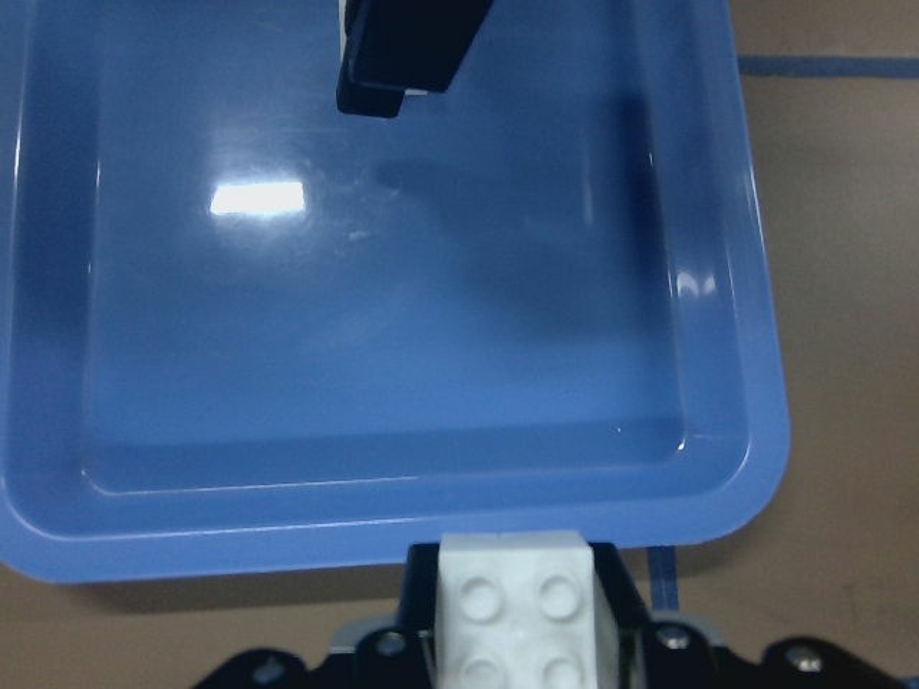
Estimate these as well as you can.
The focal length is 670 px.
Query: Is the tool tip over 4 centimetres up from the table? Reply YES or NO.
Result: YES.
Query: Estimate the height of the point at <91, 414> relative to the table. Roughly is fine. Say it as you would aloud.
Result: Zero centimetres.
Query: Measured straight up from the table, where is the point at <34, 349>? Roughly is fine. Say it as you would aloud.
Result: Two centimetres.
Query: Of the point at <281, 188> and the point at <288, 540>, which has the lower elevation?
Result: The point at <281, 188>.
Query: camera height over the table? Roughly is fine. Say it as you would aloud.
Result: Twenty-five centimetres.
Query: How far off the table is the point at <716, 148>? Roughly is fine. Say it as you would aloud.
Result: Three centimetres.
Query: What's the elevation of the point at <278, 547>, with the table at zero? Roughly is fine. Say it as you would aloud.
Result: Three centimetres.
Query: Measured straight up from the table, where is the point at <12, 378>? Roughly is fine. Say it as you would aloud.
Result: Three centimetres.
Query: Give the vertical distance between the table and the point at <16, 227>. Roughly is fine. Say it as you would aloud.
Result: Three centimetres.
